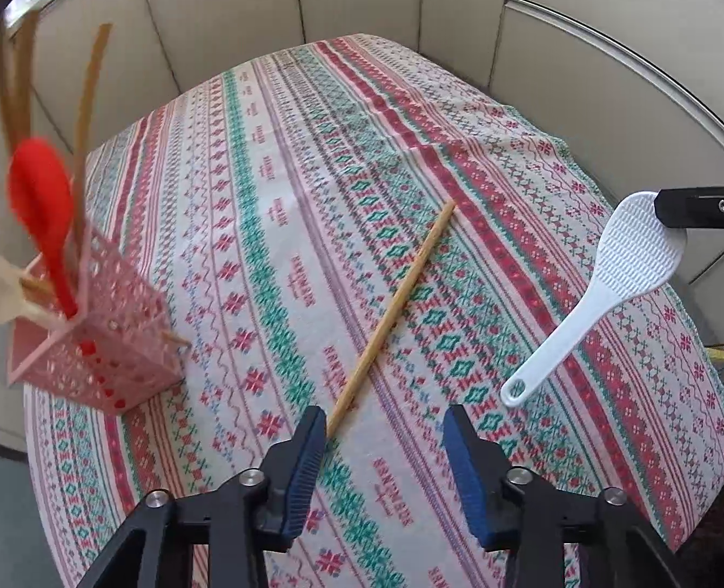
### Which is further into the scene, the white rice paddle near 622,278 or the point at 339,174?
The point at 339,174

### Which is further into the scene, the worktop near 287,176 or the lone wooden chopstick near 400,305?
The worktop

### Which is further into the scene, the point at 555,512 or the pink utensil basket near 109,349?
The pink utensil basket near 109,349

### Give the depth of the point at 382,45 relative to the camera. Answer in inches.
17.6 inches

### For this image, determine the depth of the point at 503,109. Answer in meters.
0.330 meters

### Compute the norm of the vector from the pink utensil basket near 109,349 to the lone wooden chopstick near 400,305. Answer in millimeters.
169 millimeters

